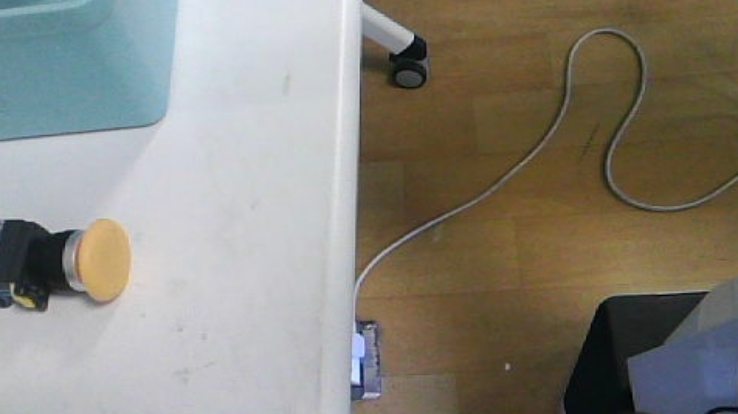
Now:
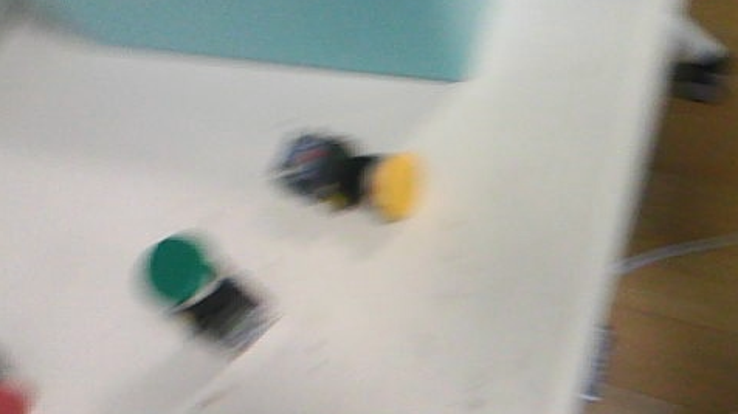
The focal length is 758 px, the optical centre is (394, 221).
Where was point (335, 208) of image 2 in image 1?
[33, 305]
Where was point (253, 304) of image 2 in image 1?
out of view
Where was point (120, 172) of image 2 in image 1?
out of view
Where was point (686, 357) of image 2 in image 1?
[449, 327]
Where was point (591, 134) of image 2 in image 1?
[301, 159]
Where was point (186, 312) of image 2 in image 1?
out of view
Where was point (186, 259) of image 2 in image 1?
out of view
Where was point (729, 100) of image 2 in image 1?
[430, 80]
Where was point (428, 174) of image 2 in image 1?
[133, 239]
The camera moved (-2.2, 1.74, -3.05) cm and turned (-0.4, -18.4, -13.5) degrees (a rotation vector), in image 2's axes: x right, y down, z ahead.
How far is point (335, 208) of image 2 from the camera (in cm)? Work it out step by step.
In image 1: (33, 305)
Lens distortion: small
Without the rotation = (33, 305) rotated by (0.4, 18.4, 13.5) degrees = (290, 241)
Disparity in x = 290 − 335 = -45 px
Pixels from centre = 290 − 394 = -104 px
Depth = (focal length × move right − pixels from centre × move ahead) ÷ disparity = (758 × (-2.2) − (-104) × (-3.05)) ÷ (-45) = (-1667.6 − 317.2) ÷ (-45) = -1984.8 ÷ (-45) = 44.1 cm
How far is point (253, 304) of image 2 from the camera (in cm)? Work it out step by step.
In image 1: out of view, so can't triangulate
Depth by eye ≈ 39.5 cm
